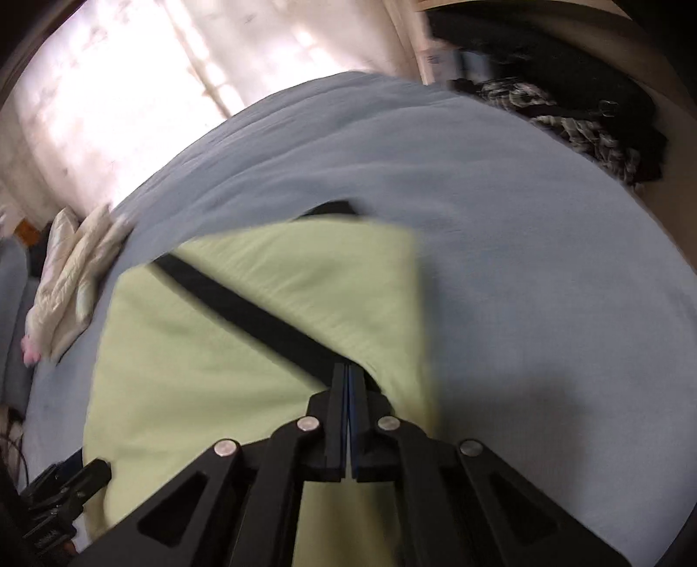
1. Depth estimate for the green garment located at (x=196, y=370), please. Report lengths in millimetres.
149 millimetres
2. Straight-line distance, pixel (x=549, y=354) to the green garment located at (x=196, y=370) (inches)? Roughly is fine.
8 inches
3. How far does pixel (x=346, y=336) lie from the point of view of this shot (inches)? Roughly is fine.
5 inches
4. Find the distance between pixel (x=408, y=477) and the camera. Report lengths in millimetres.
52 millimetres
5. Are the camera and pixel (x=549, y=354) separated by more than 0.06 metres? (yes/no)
yes
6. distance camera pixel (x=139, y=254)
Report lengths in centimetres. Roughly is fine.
34 centimetres
